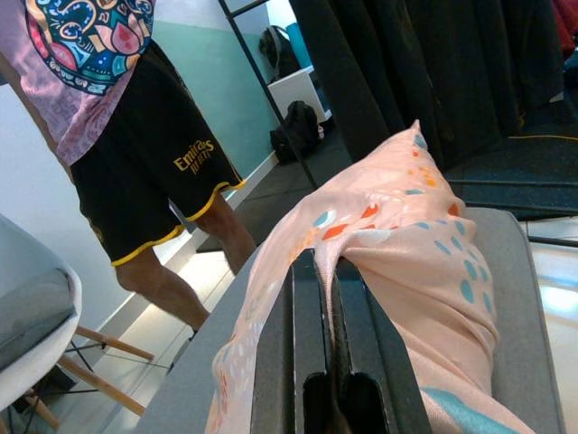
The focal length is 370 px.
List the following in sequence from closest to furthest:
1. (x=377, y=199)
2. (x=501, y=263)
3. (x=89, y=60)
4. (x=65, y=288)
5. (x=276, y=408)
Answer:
1. (x=276, y=408)
2. (x=377, y=199)
3. (x=501, y=263)
4. (x=89, y=60)
5. (x=65, y=288)

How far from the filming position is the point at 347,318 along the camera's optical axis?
0.076 m

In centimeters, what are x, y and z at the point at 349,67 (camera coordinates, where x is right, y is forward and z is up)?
(9.3, 56.8, 22.8)

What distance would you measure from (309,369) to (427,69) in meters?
0.648

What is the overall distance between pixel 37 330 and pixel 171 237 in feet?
1.413

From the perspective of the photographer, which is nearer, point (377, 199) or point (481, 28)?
point (377, 199)

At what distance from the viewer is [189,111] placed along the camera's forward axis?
80.1 centimetres

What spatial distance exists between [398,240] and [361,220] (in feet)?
0.207

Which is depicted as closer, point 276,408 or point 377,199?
point 276,408

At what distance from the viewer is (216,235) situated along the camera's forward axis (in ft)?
3.121

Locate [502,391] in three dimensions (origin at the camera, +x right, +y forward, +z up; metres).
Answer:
(0.215, 0.368, -0.178)

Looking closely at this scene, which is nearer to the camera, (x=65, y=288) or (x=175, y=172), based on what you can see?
(x=175, y=172)

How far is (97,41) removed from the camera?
27.61 inches

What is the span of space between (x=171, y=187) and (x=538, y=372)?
2.379ft

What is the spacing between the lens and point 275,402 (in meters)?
0.064

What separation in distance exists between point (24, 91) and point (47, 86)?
71mm

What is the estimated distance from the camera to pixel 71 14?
68.4 centimetres

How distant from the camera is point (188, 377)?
0.590 m

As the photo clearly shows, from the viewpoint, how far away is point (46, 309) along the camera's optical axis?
975 millimetres

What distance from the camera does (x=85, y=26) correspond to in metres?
0.692

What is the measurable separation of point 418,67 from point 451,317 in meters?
0.531

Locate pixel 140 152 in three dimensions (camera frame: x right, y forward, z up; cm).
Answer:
(-31.7, 78.2, 13.3)

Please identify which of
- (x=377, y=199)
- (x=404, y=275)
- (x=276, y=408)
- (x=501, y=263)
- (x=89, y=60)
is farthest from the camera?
(x=89, y=60)
